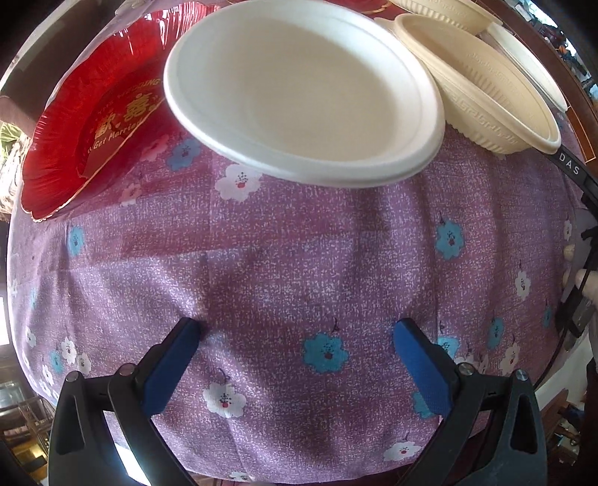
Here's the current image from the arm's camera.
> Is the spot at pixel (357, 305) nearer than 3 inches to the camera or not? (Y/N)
N
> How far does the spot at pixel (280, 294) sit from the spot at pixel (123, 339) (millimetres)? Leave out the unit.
104
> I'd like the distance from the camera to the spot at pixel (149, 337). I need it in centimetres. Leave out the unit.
10.4
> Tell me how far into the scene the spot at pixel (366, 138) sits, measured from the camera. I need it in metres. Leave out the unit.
0.105
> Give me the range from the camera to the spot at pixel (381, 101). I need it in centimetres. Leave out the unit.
10.4
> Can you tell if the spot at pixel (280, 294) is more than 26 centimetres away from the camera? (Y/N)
N
